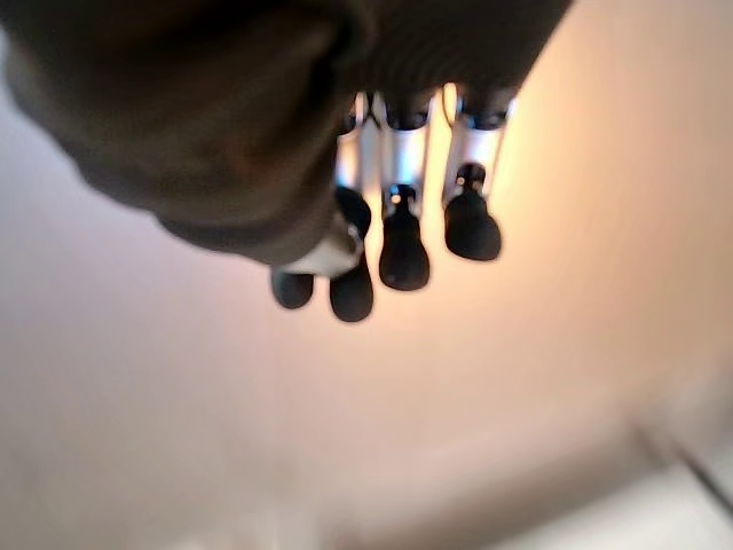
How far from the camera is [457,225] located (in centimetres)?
12.5

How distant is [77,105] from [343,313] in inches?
3.80

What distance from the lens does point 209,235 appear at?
0.07 meters

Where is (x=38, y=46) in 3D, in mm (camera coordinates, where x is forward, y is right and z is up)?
(36, -31, 25)

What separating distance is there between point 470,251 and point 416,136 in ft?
0.14

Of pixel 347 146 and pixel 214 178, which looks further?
pixel 347 146

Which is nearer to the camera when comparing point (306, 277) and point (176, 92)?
point (176, 92)

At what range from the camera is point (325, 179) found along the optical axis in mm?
63

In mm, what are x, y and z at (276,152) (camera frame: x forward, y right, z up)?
(53, -11, 20)

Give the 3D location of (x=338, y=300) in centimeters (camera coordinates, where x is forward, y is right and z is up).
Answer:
(12.1, -0.4, -0.3)

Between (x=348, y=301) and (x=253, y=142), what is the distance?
7.4 centimetres

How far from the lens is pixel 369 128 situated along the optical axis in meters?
0.15

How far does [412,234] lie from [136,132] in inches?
3.73

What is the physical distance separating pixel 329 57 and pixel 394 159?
3.19 inches

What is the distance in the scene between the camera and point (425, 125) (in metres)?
0.11

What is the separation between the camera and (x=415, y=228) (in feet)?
0.42

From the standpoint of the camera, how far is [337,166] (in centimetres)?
6.8

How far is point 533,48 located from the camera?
0.06 metres

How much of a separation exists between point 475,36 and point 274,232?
4.7 cm

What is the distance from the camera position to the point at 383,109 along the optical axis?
10.4 cm

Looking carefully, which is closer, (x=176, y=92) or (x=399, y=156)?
(x=176, y=92)
